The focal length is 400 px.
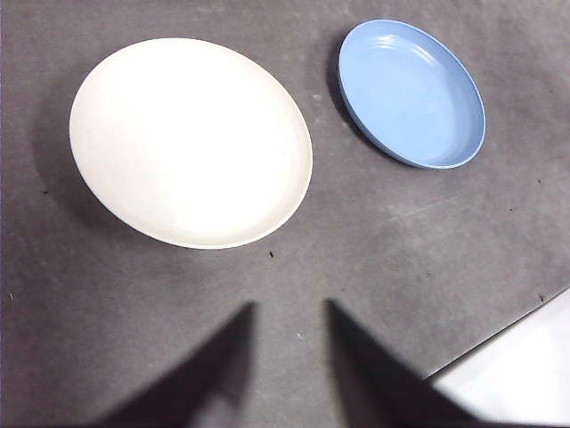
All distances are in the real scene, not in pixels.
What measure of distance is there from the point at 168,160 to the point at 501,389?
38.0 centimetres

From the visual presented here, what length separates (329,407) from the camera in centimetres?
32.7

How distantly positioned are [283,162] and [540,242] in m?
0.336

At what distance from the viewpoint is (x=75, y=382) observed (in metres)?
0.271

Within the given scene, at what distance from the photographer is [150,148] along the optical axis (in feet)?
1.127

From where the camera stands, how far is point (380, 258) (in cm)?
39.8

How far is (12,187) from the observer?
0.300m

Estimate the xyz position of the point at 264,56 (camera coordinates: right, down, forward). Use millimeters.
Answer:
(-30, -170, 436)

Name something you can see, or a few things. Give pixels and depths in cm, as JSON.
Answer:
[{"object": "blue plate", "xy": [411, 94], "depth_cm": 49.5}, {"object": "white plate", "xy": [190, 142], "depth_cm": 36.2}]

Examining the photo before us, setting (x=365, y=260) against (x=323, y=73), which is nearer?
(x=365, y=260)

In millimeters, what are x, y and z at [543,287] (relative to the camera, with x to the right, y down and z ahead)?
(288, 84, 465)

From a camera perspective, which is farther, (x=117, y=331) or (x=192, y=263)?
(x=192, y=263)

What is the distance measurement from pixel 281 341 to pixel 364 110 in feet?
0.872

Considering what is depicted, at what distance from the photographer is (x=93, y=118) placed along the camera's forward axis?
0.322 meters

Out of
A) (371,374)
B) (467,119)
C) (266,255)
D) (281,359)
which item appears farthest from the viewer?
(467,119)

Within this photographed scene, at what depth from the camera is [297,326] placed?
13.46 inches

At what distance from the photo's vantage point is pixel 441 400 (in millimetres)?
72

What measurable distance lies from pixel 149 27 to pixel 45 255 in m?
0.239
